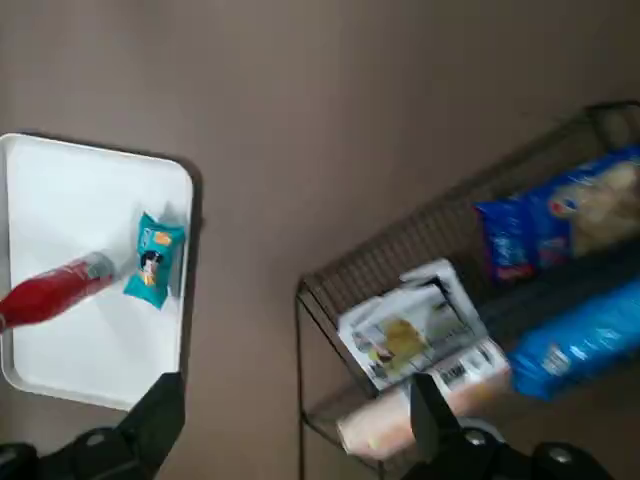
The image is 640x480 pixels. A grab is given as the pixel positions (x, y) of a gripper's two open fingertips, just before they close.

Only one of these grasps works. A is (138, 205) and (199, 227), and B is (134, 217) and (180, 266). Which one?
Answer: B

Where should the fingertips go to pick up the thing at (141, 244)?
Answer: [[135, 252], [179, 271]]

